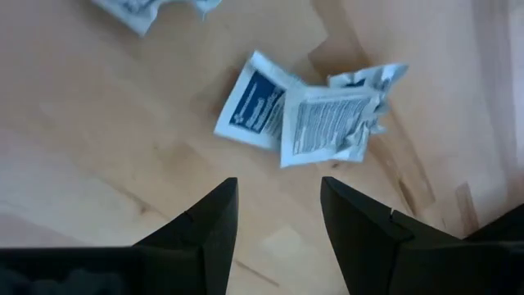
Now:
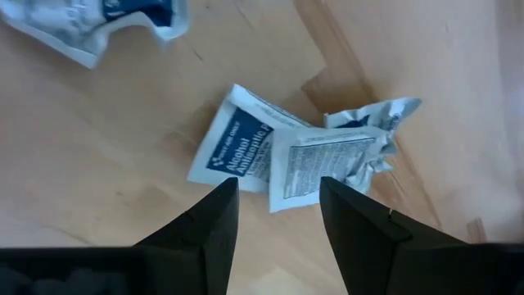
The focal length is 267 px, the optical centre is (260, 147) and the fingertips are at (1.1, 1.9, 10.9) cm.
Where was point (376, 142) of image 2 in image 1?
[370, 102]
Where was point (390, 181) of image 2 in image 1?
[384, 142]
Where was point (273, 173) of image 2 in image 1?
[284, 129]
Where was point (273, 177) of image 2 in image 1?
[284, 133]
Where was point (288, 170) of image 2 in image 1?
[297, 127]
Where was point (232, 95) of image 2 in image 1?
[252, 60]
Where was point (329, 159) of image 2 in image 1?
[331, 117]
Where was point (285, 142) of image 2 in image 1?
[294, 101]
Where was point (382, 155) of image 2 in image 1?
[376, 114]
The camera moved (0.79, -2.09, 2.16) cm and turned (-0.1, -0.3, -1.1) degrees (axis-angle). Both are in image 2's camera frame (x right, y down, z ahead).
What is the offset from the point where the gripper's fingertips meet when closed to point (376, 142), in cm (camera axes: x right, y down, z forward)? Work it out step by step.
Same point in image 1: (370, 102)
Lens distortion: small
Without the rotation = (370, 102) rotated by (0.1, 0.3, 1.1) degrees = (373, 104)
Shift in y = 104 - 142 = -38 px
Pixels from centre = 104 - 147 = -43 px
Depth = (focal length * move down - pixels from centre * move ahead) / shift = (267 * (-2.09) - (-43) * 2.16) / (-38) = (-558.03 - (-92.88)) / (-38) = -465.15 / (-38) = 12.2 cm
Right of the camera = (x - centre x) * depth / focal length = (376 - 260) * 12.2 / 267 = 5.3 cm
Down from the camera = (y - centre y) * depth / focal length = (142 - 147) * 12.2 / 267 = -0.2 cm
From the fingertips = (right, down, depth) - fingertips = (5.3, -0.2, 12.2) - (1.1, 1.9, 10.9) = (4.2, -2.1, 1.3) cm
Would the fingertips close on that exact spot? no
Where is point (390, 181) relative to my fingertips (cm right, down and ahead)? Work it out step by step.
Same point in image 1: (384, 142)
Lens distortion: small
Without the rotation = (384, 142) rotated by (0.1, 0.3, 1.1) degrees = (386, 144)
Shift in y = 144 - 181 = -37 px
Pixels from centre = 144 - 147 = -3 px
Depth = (focal length * move down - pixels from centre * move ahead) / shift = (267 * (-2.09) - (-3) * 2.16) / (-37) = (-558.03 - (-6.48)) / (-37) = -551.55 / (-37) = 14.9 cm
Right of the camera = (x - centre x) * depth / focal length = (390 - 260) * 14.9 / 267 = 7.3 cm
Down from the camera = (y - centre y) * depth / focal length = (181 - 147) * 14.9 / 267 = 1.9 cm
From the fingertips = (right, down, depth) - fingertips = (7.3, 1.9, 14.9) - (1.1, 1.9, 10.9) = (6.2, 0.0, 4.0) cm
Would the fingertips close on that exact spot? no
